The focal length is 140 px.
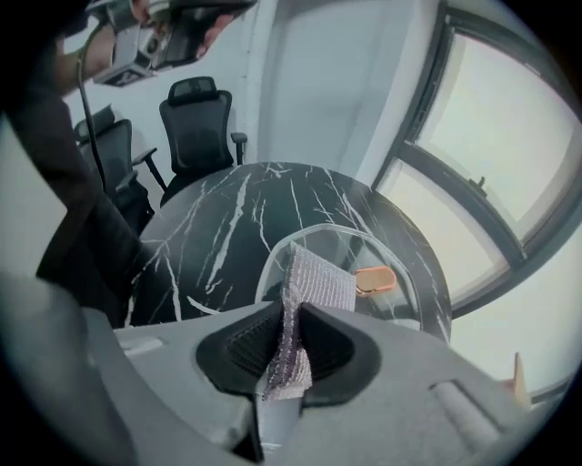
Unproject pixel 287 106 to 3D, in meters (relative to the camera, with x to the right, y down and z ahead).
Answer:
(-0.029, -0.762, 0.645)

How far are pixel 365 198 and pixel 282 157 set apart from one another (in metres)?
0.693

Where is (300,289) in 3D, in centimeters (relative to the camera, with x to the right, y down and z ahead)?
(0.7, 5.0, 11.5)

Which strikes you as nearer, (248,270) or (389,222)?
(248,270)

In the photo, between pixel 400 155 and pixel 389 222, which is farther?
pixel 400 155

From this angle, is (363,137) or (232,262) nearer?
(232,262)

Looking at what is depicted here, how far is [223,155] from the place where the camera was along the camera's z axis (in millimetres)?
916

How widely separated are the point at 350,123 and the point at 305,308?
65.5 cm

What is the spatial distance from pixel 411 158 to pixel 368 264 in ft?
2.182

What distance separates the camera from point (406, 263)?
0.884ft

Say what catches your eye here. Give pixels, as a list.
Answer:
- silvery grey mesh scrubbing cloth (314,277)

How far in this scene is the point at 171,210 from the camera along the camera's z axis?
0.901ft

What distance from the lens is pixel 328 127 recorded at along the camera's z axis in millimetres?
531

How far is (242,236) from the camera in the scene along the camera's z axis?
0.259 m

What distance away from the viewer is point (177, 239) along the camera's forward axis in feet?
0.748

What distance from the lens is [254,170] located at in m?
0.452

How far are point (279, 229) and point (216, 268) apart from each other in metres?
0.142

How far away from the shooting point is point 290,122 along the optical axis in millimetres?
691
